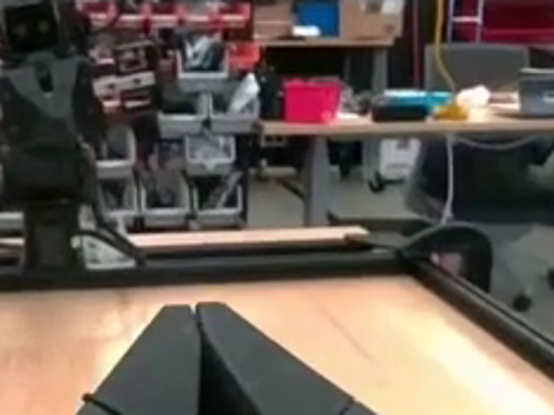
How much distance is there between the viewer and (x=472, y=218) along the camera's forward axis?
305.5 cm

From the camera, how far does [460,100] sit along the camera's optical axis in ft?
9.18

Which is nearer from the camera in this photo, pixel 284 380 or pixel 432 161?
pixel 284 380

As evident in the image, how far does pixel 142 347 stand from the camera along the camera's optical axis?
8.7cm

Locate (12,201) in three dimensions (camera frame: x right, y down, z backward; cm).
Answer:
(-25.6, -0.6, -71.0)

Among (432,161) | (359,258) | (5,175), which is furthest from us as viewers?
(432,161)

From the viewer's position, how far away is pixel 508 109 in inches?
110.32

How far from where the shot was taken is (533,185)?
10.210 ft

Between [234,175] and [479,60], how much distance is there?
1116 mm

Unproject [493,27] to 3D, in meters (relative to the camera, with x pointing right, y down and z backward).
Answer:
(1.126, -0.970, -4.423)

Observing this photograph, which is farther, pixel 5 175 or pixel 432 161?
pixel 432 161

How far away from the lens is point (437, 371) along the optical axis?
0.60 metres

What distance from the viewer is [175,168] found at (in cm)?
246.2

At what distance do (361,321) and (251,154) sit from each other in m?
1.88

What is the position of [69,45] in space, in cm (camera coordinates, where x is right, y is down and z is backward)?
(-16.3, -12.8, -58.4)

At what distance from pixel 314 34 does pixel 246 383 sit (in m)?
3.93

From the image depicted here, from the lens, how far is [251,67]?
2.39 metres

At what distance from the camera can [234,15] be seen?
7.686ft

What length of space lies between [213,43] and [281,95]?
0.33 m

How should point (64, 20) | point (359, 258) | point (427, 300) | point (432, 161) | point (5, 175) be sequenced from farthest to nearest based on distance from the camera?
point (432, 161), point (359, 258), point (427, 300), point (5, 175), point (64, 20)

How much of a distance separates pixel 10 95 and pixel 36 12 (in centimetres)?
6.9

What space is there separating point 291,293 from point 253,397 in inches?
26.52

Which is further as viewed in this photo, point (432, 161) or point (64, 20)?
point (432, 161)
